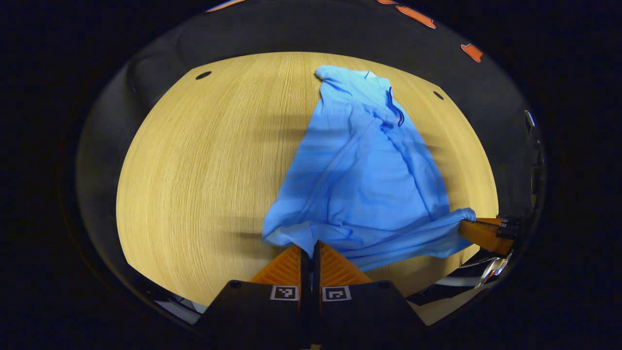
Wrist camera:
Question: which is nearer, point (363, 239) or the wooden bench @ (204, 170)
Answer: Point (363, 239)

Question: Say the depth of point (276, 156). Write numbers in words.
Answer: Two hundred fifteen millimetres

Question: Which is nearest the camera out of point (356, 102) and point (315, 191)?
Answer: Point (315, 191)

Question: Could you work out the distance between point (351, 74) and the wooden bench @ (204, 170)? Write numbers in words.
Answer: Three hundred ninety-one millimetres

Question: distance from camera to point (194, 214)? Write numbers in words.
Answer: One hundred seventy-three millimetres

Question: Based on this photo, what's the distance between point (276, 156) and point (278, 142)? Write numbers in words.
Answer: Twenty-eight millimetres

